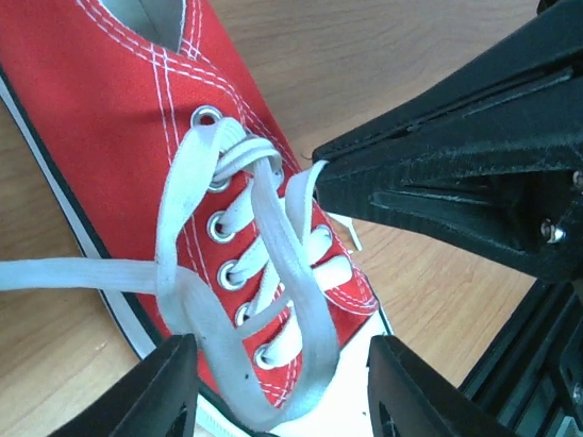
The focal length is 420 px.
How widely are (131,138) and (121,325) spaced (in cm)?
6.9

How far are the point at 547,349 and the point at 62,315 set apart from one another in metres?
0.344

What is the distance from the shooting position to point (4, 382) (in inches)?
5.18

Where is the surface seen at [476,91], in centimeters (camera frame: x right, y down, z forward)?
(4.5, -3.1, 10.1)

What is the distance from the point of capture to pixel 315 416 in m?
0.149

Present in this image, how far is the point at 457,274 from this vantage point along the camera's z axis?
10.97 inches

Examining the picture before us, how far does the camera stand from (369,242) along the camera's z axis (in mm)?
236

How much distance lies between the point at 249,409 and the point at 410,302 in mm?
166

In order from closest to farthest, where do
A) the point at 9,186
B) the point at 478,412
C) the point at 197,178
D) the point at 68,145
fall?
the point at 478,412
the point at 197,178
the point at 68,145
the point at 9,186

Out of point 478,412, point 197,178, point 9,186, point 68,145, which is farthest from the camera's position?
point 9,186

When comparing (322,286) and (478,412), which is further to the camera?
(322,286)

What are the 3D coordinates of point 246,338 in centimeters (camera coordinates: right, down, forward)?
(-1.4, 3.8, 13.3)

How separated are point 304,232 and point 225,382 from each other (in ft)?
0.137

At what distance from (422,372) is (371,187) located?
51 mm

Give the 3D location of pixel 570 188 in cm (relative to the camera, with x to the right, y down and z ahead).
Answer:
(6.6, -0.7, 9.8)

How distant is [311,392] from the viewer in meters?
0.094

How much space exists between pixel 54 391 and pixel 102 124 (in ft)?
0.305

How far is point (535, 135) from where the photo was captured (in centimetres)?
8.7

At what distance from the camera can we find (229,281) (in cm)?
12.8

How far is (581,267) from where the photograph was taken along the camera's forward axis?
0.116m

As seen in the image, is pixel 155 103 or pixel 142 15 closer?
pixel 155 103

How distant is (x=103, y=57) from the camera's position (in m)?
0.106

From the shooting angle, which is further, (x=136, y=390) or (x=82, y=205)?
(x=82, y=205)
